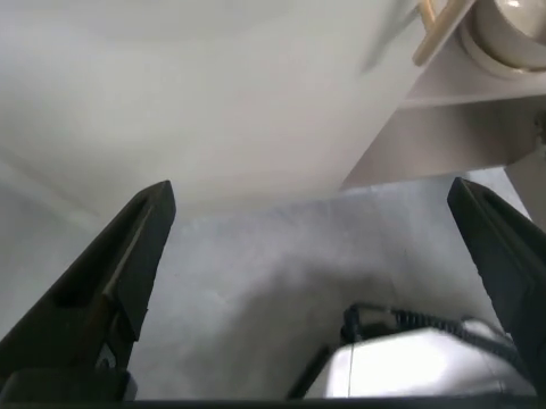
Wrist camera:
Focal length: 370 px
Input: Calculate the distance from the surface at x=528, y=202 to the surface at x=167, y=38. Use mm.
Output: 745 millimetres
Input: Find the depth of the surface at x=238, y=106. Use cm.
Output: 33.5 centimetres
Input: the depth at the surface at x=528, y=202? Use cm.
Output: 71.1 centimetres
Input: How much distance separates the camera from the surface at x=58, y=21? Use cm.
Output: 21.3 centimetres
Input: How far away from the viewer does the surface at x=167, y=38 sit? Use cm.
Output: 24.1 centimetres
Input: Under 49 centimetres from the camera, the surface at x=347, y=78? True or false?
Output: true
